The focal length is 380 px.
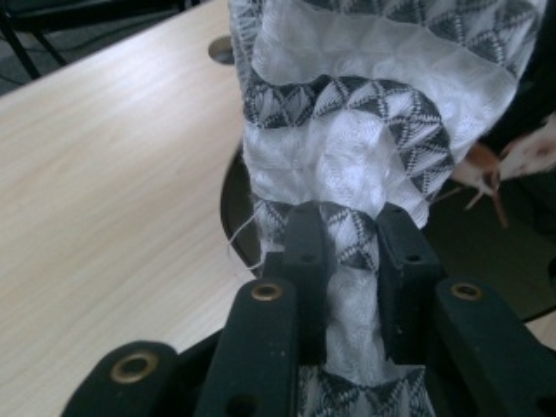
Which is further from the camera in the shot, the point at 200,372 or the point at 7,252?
the point at 7,252

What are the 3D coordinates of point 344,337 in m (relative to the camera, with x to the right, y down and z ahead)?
(0.015, 0.029, 0.084)

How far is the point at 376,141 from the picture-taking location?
0.303ft

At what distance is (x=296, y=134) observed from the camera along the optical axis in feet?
0.332

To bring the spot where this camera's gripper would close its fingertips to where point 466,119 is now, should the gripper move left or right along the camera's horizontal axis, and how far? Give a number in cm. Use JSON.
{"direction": "right", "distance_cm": 3.1}

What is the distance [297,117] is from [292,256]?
0.041m

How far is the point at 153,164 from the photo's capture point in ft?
1.089

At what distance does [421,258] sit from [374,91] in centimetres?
4.7

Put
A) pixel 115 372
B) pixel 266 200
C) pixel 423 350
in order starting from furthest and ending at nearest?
pixel 266 200 > pixel 423 350 > pixel 115 372

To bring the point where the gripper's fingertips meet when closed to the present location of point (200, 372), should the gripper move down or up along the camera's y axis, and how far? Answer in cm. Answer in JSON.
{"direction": "down", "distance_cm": 2.1}

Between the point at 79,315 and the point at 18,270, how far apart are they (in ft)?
0.198

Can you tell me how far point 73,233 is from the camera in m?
0.300

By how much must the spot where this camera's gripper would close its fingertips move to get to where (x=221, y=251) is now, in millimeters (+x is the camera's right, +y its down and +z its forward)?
(-62, 25, 180)

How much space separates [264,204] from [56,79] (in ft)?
1.209

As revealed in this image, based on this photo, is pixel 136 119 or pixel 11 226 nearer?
pixel 11 226

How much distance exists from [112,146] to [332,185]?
0.983 ft

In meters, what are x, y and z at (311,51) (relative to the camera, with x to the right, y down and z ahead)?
(0.009, -0.040, 0.095)

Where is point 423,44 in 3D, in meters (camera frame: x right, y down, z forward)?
(0.038, -0.043, 0.094)

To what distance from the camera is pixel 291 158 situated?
10.2 centimetres

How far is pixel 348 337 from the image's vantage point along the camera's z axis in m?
0.084

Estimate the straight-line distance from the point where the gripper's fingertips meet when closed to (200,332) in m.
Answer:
0.184

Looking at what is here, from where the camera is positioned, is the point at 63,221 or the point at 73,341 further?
the point at 63,221

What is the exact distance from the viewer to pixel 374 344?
8.3cm

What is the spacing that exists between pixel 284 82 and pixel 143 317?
0.729ft

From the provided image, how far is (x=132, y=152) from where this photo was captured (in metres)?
0.339

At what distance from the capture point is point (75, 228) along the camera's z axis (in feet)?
0.992

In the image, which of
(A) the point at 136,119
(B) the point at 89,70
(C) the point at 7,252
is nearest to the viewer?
(C) the point at 7,252
